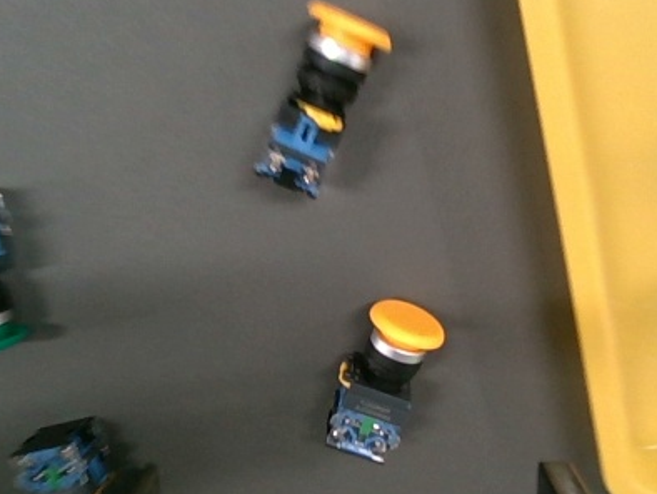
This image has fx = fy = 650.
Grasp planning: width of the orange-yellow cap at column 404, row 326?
For the orange-yellow cap at column 404, row 326, the width is 3.9 cm.
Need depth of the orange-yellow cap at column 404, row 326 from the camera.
In camera coordinates, the orange-yellow cap at column 404, row 326 has a depth of 31.5 cm.
